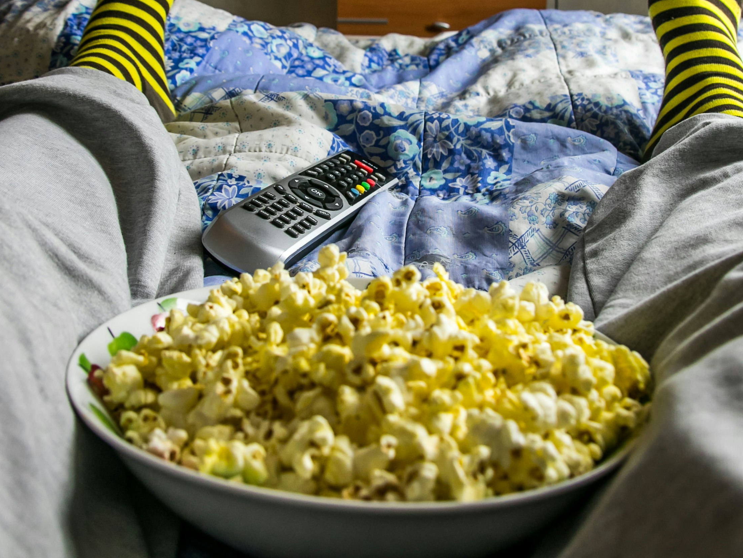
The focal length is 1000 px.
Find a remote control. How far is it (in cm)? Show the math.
Pixel: (295, 213)
Edges: (212, 254), (382, 169)
Apparent size = √((382 − 212)² + (254 − 169)²) = 190 px
Real size ≈ 14.1 cm
Distance from the camera = focal length × real size / apparent size = 1000 × 14.1 / 190 = 74.2 cm
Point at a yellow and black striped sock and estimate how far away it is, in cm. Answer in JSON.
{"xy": [700, 27], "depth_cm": 106.5}
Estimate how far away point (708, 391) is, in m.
0.502
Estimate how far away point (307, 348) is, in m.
0.522
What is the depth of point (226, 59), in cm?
108.5
